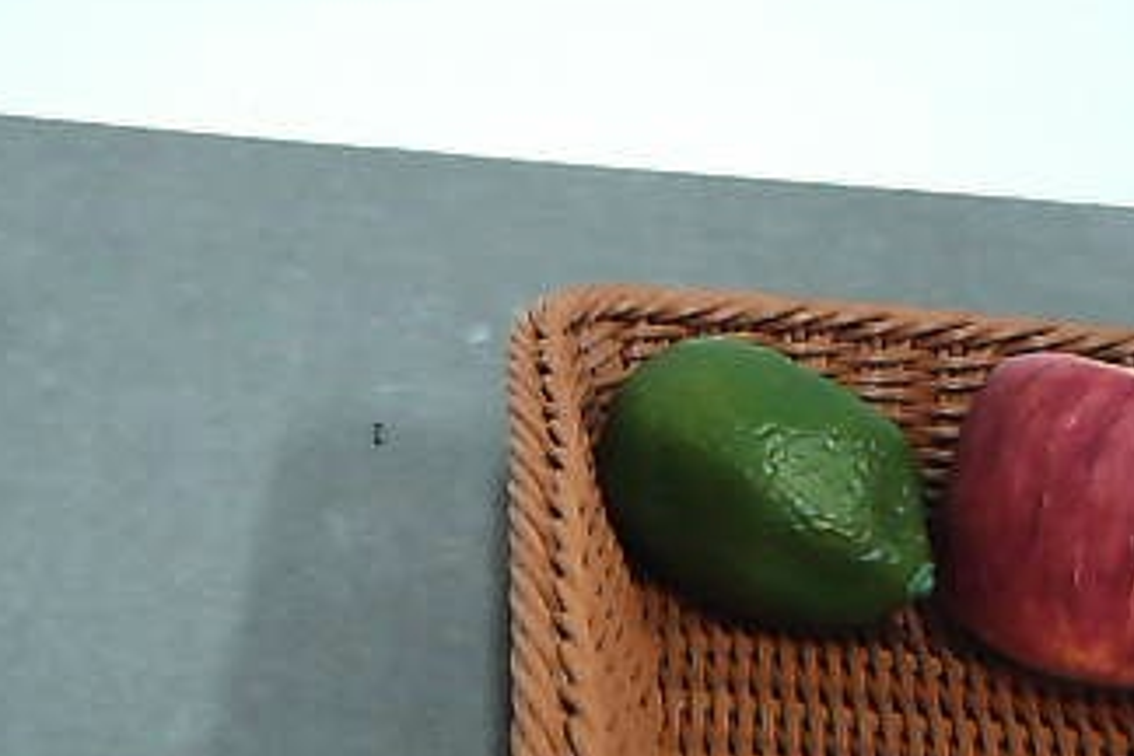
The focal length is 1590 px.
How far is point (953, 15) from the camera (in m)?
0.672
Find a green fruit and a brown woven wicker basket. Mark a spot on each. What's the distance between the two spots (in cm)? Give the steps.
Green fruit: at (764, 495), depth ~ 34.6 cm
Brown woven wicker basket: at (694, 750), depth ~ 33.2 cm
Difference in the image plane ~ 5.7 cm
Depth difference = 34.6 - 33.2 = 1.4 cm
Distance = sqrt(difference in the image plane**2 + depth difference**2) = sqrt(5.7**2 + 1.4**2) = 5.9 cm
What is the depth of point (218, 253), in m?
0.589
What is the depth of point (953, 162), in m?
0.704
